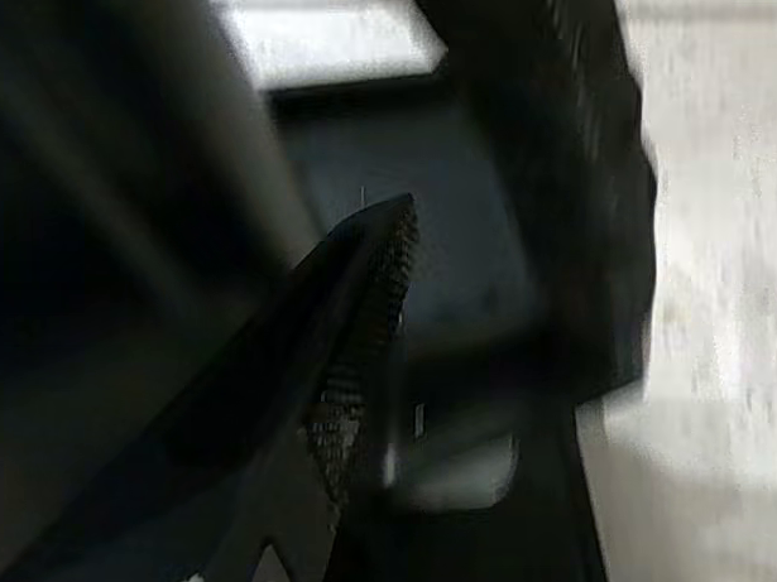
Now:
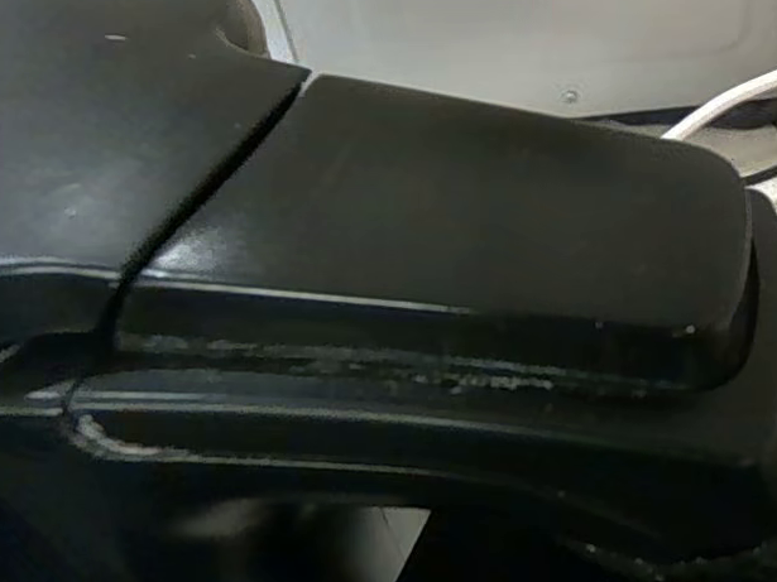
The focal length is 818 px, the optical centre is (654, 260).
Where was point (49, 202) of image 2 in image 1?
out of view
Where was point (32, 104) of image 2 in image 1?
out of view
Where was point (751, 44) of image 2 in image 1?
out of view
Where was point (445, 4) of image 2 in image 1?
out of view
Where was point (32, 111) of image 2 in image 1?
out of view
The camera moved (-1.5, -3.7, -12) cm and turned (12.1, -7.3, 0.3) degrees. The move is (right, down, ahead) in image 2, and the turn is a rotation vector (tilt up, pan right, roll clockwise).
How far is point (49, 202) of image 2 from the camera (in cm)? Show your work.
In image 1: out of view, so can't triangulate
Depth by eye ≈ 6.2 cm
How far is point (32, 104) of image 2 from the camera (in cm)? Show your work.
In image 1: out of view, so can't triangulate
Depth by eye ≈ 7.1 cm
